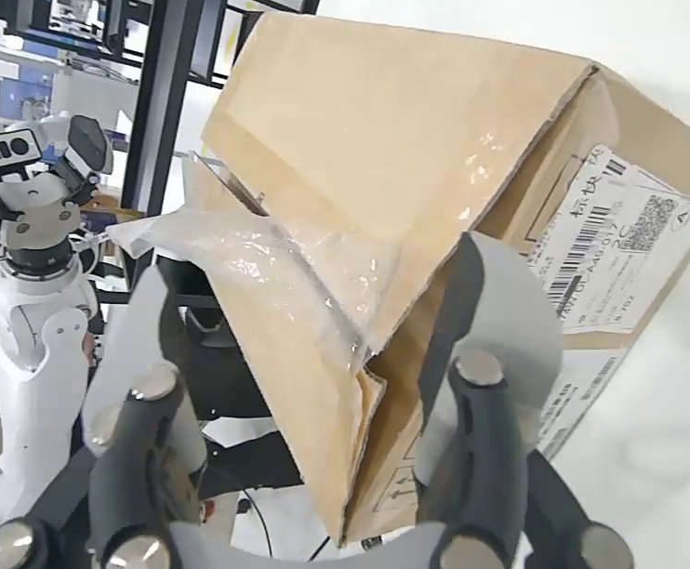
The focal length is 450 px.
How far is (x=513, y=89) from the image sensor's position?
0.518ft

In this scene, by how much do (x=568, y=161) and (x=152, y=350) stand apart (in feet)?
0.484

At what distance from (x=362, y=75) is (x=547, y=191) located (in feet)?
0.391

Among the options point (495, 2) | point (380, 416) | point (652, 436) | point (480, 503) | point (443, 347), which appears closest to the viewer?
point (480, 503)

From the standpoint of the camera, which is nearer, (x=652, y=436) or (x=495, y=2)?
(x=652, y=436)

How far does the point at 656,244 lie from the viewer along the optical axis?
22.4cm

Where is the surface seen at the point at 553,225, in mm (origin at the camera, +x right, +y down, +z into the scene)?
(81, -20, 176)

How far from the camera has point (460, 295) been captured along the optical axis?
102 mm

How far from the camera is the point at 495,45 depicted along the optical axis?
0.167 m

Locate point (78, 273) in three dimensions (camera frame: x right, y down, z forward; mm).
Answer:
(-294, -4, 477)

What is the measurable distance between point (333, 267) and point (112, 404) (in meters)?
0.124

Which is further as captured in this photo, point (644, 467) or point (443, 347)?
point (644, 467)

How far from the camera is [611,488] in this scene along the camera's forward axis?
0.916 feet

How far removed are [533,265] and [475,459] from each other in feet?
0.426

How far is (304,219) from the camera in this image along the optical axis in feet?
0.780

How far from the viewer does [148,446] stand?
77 millimetres

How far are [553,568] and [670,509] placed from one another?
0.243m

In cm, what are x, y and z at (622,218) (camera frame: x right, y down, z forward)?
(12.1, -2.6, 19.6)

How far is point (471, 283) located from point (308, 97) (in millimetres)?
203

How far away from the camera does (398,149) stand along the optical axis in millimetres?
199

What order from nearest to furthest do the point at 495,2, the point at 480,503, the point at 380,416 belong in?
the point at 480,503 < the point at 380,416 < the point at 495,2

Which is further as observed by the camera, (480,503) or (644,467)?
(644,467)

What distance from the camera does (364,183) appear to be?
21.3 cm
